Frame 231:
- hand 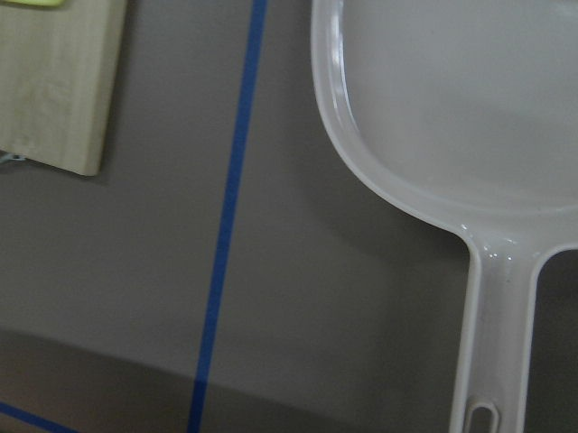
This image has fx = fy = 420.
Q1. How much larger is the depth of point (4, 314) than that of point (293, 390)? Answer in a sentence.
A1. Relative to point (293, 390), point (4, 314) is further back by 5.1 cm.

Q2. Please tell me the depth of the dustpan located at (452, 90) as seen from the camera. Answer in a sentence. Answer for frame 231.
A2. The depth at the dustpan located at (452, 90) is 26.1 cm.

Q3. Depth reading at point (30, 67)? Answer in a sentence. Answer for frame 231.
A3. The distance between the lens and point (30, 67) is 32.2 cm.

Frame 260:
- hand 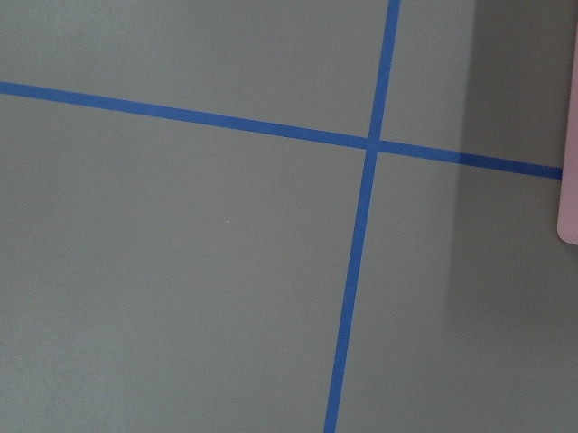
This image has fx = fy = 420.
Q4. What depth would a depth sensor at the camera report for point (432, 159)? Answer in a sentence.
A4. The distance from the camera to point (432, 159) is 35.8 cm.

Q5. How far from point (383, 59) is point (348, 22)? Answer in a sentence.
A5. A string stretched from point (348, 22) to point (383, 59) would measure 4.3 cm.

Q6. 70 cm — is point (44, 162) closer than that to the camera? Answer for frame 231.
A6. yes

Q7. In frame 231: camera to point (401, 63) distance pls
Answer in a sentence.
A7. The camera sees point (401, 63) at a depth of 26.6 cm.

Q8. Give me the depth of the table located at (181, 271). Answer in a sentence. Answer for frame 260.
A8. From where the picture was taken, the table located at (181, 271) is about 35.5 cm away.

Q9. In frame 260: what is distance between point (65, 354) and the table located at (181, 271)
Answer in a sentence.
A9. The distance from point (65, 354) to the table located at (181, 271) is 12.0 cm.

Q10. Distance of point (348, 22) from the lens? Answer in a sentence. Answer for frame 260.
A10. In camera coordinates, point (348, 22) has a depth of 35.5 cm.

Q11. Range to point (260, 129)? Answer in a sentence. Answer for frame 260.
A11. Measured from the camera, point (260, 129) is 35.5 cm away.

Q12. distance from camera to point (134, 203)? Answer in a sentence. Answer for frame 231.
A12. The camera's distance to point (134, 203) comes out to 32.1 cm.

